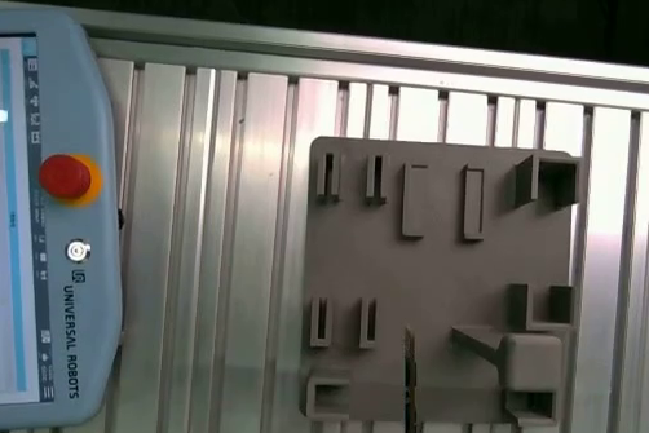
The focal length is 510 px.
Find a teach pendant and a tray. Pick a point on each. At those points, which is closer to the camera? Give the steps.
Teach pendant: pixel (44, 225), depth ≈ 35.4 cm
Tray: pixel (445, 277), depth ≈ 39.7 cm
Depths: 35.4 < 39.7
Answer: teach pendant
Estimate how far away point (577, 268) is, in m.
0.41
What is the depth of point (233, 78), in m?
0.39
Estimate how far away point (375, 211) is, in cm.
39.3
